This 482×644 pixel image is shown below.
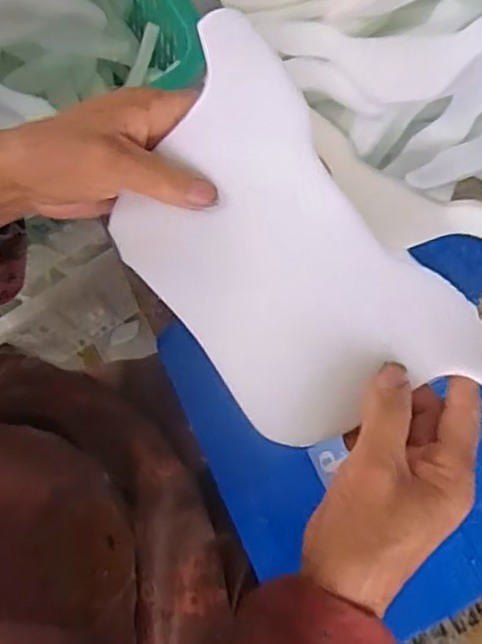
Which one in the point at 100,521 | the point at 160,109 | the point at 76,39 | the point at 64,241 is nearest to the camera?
the point at 160,109

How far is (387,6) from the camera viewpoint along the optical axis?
0.47m

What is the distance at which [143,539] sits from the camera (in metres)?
0.53

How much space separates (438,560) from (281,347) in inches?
10.16

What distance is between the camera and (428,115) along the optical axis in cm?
51.8

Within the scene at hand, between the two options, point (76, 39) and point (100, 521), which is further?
point (76, 39)

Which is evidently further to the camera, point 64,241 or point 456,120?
point 64,241

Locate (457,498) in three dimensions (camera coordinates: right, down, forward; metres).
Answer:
(0.109, 0.087, 0.326)

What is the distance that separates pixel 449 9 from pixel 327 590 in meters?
0.42

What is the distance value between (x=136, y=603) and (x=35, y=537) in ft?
0.40

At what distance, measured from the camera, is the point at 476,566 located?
1.648ft

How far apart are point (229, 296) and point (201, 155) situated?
3.26 inches

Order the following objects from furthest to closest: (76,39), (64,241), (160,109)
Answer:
1. (64,241)
2. (76,39)
3. (160,109)

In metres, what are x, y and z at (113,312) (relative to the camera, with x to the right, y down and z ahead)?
(-0.232, -0.022, 1.181)

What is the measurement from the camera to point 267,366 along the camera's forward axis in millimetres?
367

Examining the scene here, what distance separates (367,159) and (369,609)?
343 millimetres

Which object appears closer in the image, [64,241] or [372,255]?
[372,255]

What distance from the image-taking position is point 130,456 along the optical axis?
572 millimetres

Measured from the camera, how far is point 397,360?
35.4 cm

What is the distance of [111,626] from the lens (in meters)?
0.46

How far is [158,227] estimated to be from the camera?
36.8 centimetres

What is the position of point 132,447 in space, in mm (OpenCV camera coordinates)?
(-95, 108, 578)

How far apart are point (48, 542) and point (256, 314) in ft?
0.67
